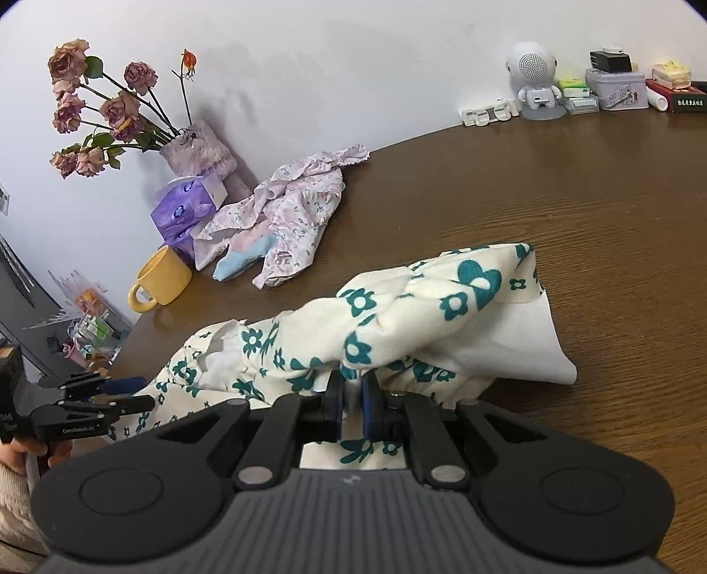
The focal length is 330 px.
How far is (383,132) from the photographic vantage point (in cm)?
59.0

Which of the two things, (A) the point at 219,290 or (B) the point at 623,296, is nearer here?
(B) the point at 623,296

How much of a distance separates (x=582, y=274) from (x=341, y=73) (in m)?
0.541

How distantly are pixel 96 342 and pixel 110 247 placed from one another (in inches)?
29.38

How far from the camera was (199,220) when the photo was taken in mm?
574

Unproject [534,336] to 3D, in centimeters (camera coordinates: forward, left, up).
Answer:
(12.5, -7.7, -1.6)

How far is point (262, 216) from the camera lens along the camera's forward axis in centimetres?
54.7

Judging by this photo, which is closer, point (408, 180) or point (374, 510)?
point (374, 510)

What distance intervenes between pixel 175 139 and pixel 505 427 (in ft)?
2.388

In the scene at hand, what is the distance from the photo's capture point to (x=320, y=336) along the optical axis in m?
0.123

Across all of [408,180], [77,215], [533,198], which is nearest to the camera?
[533,198]

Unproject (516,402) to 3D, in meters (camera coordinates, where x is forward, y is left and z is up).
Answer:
(0.182, -0.102, -0.065)

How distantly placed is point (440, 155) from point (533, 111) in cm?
19.0

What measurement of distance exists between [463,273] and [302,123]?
62.8cm

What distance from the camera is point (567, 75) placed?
39.1 centimetres

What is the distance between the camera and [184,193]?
547 millimetres

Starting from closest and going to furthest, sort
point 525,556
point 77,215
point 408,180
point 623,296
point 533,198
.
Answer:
1. point 525,556
2. point 623,296
3. point 533,198
4. point 408,180
5. point 77,215

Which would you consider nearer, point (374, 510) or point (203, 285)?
point (374, 510)

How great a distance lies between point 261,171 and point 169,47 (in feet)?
1.325

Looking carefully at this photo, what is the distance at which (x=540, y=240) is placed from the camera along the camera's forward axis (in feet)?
0.855

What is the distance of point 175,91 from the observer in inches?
22.88

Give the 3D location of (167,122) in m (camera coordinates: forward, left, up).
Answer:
(0.524, 0.378, 0.361)

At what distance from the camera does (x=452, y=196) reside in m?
0.372
